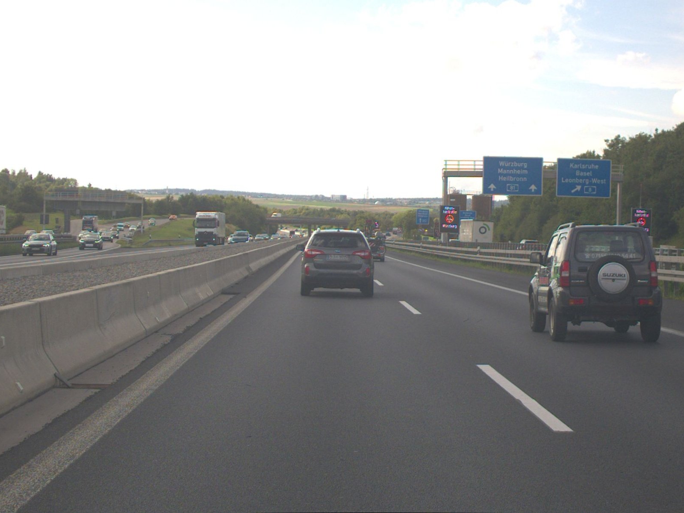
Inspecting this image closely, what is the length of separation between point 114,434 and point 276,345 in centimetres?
910

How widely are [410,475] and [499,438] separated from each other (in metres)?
1.91

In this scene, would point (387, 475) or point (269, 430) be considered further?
point (269, 430)

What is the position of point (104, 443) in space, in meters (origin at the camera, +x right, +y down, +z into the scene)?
(-1.74, 1.36, 10.74)

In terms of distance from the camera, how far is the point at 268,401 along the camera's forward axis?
13767mm

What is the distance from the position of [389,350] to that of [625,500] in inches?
451

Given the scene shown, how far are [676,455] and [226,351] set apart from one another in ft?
32.1

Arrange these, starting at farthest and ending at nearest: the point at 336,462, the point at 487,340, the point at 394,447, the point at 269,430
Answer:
the point at 487,340
the point at 269,430
the point at 394,447
the point at 336,462

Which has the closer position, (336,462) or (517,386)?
(336,462)

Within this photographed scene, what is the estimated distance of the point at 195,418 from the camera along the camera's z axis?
1235 centimetres

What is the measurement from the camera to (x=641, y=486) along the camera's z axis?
30.0ft

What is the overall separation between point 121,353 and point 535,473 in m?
9.30

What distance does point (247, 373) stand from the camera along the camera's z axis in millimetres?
16434

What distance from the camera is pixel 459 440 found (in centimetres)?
1113

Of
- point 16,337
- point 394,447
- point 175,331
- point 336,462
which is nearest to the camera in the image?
point 336,462

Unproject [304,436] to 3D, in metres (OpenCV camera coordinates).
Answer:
(-0.29, 1.38, 11.33)

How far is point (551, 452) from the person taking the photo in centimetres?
1054

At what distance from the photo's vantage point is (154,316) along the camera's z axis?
22.3 metres

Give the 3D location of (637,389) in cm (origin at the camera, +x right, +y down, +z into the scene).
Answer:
(303, 135, 1496)

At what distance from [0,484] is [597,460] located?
4.05 metres

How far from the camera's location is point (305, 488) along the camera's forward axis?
8.94 m

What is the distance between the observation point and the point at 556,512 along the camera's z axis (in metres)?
8.25
